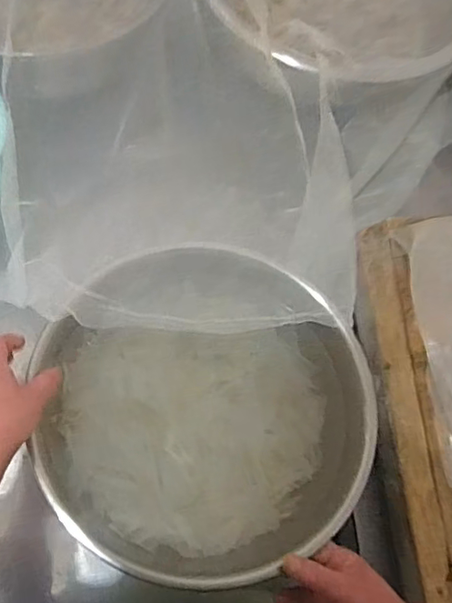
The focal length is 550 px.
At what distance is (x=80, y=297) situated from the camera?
532 millimetres

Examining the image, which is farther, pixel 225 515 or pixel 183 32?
pixel 183 32

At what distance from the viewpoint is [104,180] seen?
0.60 meters

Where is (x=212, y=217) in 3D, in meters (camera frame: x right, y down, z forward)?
(-0.019, -0.086, 0.609)

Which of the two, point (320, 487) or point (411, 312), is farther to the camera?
point (411, 312)

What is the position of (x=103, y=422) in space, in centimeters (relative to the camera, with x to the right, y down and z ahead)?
(-13.0, 12.8, 55.3)

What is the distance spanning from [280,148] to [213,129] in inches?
3.12

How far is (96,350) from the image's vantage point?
1.887 feet

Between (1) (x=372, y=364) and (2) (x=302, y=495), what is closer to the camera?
(2) (x=302, y=495)

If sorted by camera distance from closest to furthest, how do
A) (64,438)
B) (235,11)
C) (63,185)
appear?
(64,438)
(63,185)
(235,11)

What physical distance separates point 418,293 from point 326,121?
0.738 feet

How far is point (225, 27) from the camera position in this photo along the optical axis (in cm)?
67.1

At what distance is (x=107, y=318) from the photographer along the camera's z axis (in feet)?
1.81

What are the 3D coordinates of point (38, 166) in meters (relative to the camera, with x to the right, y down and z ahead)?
(-0.207, -0.144, 0.597)

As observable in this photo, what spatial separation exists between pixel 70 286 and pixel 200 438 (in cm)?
20.7

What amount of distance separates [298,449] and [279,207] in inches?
10.32

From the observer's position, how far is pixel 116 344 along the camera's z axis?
57.9 cm

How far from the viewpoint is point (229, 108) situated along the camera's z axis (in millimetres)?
660

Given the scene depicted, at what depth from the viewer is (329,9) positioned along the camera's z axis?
878 millimetres

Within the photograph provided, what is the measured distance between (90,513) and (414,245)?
45.0 cm

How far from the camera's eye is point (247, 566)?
53.0 centimetres

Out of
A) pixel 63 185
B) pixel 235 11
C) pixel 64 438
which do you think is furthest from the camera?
pixel 235 11

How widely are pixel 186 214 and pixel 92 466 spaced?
0.28 meters
